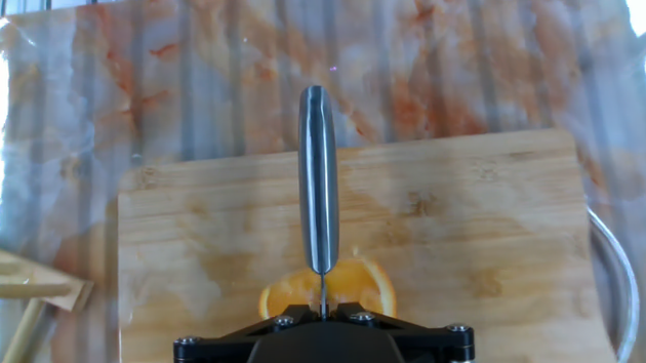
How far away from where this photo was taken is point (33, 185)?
361 millimetres

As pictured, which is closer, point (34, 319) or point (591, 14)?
point (34, 319)

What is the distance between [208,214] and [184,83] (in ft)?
0.375

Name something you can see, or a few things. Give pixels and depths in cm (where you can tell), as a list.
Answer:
- knife (318, 182): 16.2 cm
- orange (357, 286)

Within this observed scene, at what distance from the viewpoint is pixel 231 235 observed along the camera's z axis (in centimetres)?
33.0

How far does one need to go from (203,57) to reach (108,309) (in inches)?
8.10

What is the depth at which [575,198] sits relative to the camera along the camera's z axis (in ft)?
1.071

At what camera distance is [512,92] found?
363mm

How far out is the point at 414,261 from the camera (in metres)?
0.321

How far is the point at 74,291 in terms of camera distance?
1.076 ft

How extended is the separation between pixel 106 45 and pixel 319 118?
0.297 metres

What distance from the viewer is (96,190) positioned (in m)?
0.358

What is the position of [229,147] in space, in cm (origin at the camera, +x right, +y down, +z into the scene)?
(-7.3, -2.7, 36.2)

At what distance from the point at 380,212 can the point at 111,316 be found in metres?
0.209

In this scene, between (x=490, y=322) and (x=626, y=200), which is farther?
(x=626, y=200)

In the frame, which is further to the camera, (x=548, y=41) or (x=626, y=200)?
(x=548, y=41)

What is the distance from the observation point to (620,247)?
330mm

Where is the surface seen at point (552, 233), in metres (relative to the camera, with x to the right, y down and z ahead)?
(0.160, 0.036, 0.322)
